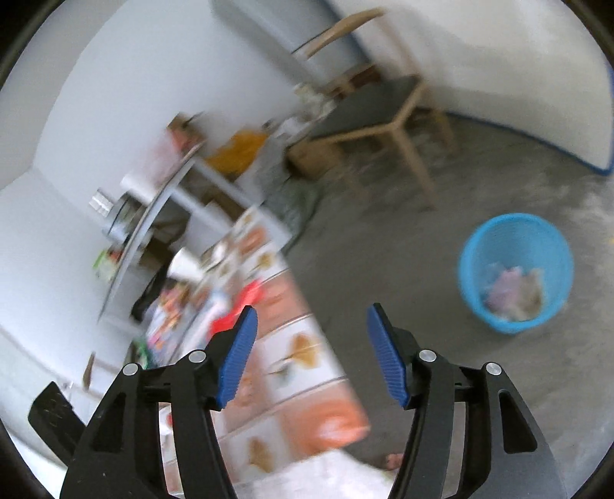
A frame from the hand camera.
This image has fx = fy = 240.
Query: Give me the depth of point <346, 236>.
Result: around 99.7cm
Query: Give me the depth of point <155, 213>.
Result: around 86.2cm
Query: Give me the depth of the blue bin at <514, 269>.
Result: around 43.1cm
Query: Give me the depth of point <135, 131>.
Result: around 150.9cm
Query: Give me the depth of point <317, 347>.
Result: around 23.0cm
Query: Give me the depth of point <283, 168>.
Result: around 137.3cm
